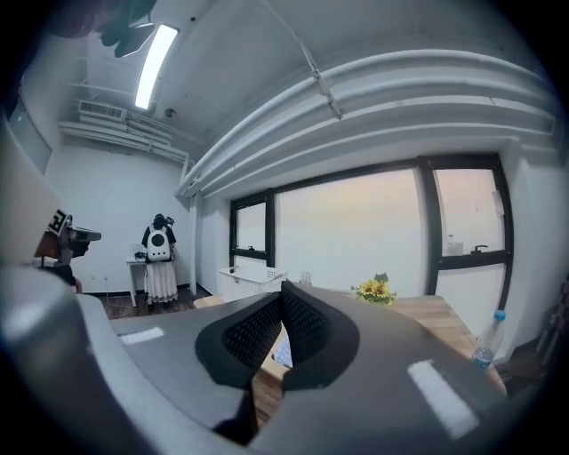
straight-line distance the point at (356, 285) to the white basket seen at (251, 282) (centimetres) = 105
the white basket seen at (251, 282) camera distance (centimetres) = 60
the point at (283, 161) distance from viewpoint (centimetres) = 131
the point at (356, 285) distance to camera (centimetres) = 113
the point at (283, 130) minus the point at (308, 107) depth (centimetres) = 20
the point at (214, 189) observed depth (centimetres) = 219
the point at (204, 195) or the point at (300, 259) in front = point at (300, 259)
